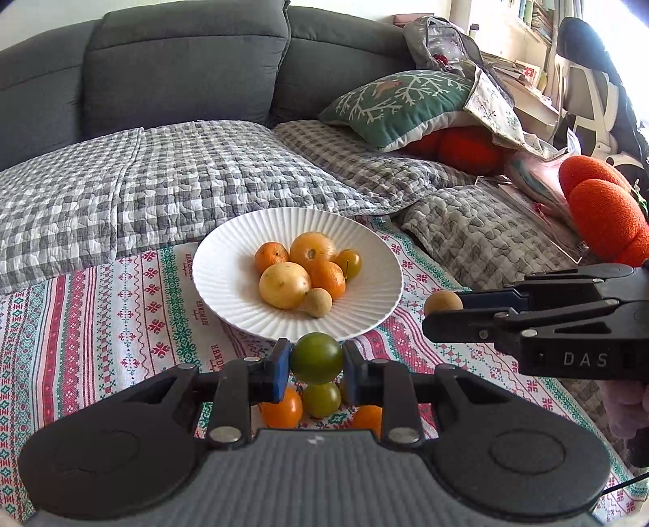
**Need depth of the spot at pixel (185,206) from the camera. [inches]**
14.0

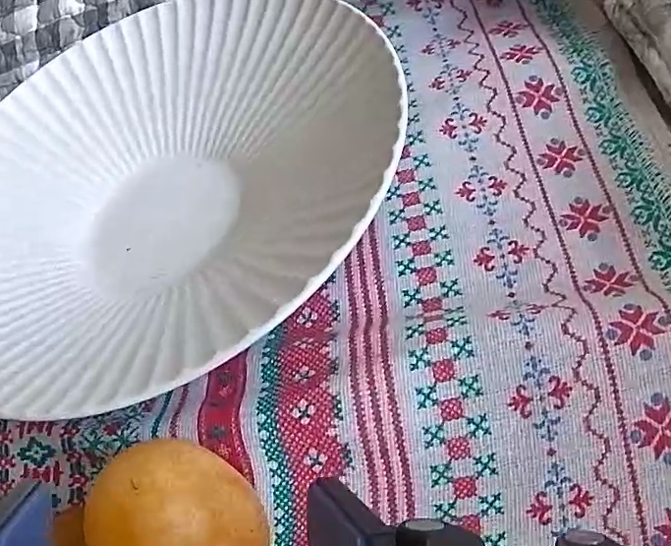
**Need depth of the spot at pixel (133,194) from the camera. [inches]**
11.8

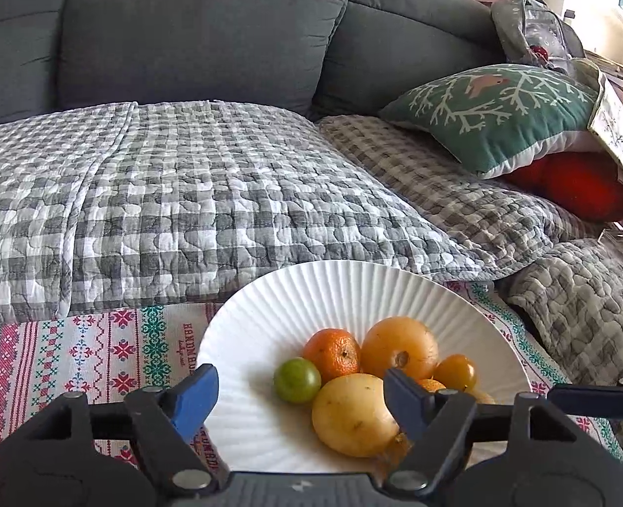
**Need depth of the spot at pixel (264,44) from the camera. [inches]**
25.2

